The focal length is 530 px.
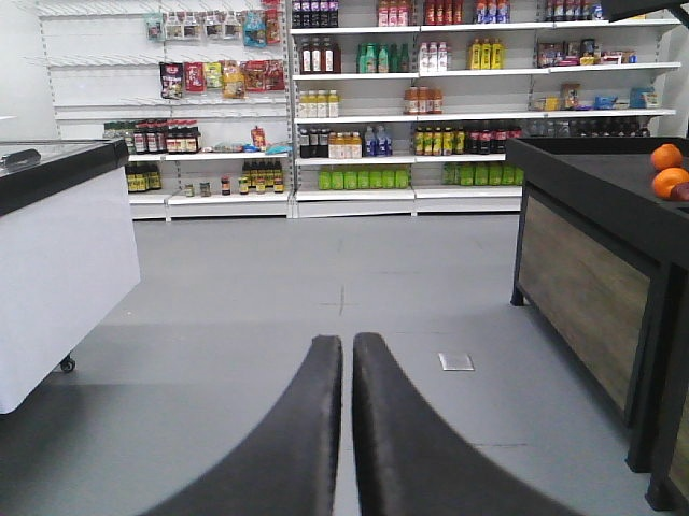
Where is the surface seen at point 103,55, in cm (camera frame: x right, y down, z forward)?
(-175.2, -138.2, 398.4)

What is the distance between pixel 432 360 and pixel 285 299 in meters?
0.84

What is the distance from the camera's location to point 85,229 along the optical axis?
60.36 inches

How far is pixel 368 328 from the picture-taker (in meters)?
2.25

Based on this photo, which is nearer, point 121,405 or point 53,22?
point 121,405

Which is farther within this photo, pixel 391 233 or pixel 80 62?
pixel 80 62

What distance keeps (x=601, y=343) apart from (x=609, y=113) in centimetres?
272.8

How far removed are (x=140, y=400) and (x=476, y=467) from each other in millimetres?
1917

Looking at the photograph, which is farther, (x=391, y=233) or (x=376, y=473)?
(x=391, y=233)

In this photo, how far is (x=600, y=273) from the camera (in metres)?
1.57

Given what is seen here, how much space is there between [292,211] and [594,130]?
230.6 centimetres

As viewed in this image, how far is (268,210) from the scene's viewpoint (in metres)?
3.94

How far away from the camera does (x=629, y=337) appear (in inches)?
55.62

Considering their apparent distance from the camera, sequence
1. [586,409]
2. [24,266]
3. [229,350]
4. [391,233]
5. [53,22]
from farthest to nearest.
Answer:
[53,22], [391,233], [229,350], [586,409], [24,266]

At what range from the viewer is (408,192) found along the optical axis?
3.97 m

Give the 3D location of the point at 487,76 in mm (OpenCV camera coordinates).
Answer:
(1094, -1230, 3988)

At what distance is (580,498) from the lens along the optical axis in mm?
1341

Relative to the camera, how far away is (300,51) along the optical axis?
150.15 inches

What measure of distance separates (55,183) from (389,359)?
1.48 metres

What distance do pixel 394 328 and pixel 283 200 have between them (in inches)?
75.07

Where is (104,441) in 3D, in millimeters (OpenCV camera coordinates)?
(-695, 593, 1588)

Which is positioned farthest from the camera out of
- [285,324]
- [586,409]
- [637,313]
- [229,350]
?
[285,324]

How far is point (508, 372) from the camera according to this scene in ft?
6.23
